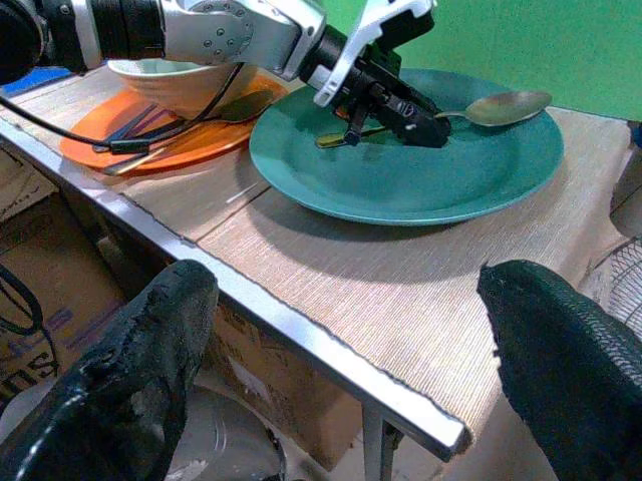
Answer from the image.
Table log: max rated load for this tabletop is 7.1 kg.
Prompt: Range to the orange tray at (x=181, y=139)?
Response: about 38.1 centimeters

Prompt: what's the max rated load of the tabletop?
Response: The tabletop's max rated load is 7.1 kg.

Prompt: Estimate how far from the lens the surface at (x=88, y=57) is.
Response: about 26.2 centimeters

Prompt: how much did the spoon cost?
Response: I can't tell what the spoon cost from a photo.

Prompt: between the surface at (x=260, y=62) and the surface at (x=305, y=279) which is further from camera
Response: the surface at (x=260, y=62)

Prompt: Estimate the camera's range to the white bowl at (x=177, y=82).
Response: about 35.8 centimeters

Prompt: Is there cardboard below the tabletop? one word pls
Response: Yes

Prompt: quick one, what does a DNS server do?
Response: It translates domain names into IP addresses.

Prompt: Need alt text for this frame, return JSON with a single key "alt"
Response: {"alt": "Robot arm gripping a spoon above a plate on a wooden tabletop, with a second plate and a bowl behind it"}

